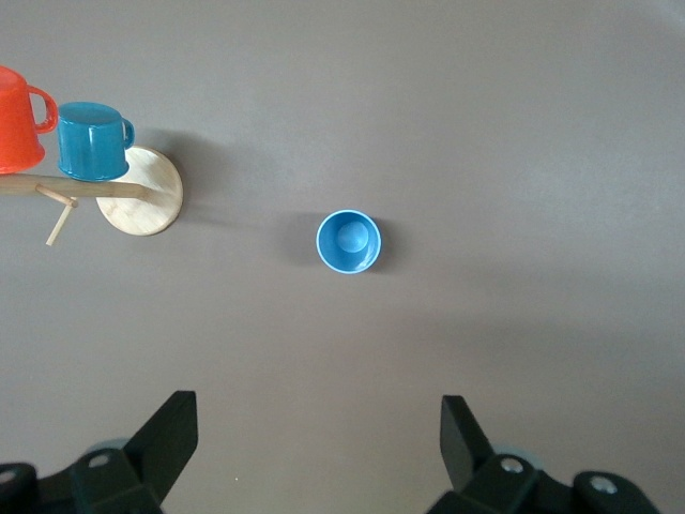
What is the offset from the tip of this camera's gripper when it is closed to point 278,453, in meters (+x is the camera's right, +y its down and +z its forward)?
(-0.098, 0.249, 0.506)

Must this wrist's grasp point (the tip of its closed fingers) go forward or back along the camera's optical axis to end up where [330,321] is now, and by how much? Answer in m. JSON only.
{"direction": "forward", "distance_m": 0.469}

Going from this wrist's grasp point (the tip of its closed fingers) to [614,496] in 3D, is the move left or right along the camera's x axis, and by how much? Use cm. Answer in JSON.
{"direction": "right", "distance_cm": 7.1}

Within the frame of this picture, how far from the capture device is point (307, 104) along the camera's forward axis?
0.590 metres

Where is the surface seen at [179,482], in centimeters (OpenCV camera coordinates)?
(-27.9, 37.0, 68.9)

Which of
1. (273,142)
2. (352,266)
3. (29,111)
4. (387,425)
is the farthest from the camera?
(387,425)

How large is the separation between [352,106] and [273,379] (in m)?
0.429

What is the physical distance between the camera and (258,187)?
2.004 feet

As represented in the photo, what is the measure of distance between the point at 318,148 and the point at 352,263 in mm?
176

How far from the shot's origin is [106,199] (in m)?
0.611

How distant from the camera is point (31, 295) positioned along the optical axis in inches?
25.79

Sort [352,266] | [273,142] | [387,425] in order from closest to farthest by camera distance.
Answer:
[352,266] → [273,142] → [387,425]

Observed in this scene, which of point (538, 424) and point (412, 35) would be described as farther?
point (538, 424)

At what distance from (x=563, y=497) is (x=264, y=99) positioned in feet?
1.953

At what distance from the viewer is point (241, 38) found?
0.582 meters

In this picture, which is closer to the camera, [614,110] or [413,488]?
[614,110]

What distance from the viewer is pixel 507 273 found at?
0.608 meters

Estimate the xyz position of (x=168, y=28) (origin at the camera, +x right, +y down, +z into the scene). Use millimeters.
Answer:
(-252, -332, 585)

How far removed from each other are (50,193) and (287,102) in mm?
318

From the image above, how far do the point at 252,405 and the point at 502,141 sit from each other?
54.9 cm

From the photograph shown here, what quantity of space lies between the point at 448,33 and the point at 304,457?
2.204 feet

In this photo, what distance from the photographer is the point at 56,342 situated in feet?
2.179

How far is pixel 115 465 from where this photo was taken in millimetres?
108

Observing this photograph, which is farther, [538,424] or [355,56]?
[538,424]

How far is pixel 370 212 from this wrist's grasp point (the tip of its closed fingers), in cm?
46.5

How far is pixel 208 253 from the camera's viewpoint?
62.9 centimetres

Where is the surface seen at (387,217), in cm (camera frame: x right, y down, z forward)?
(6.1, -6.4, 60.6)
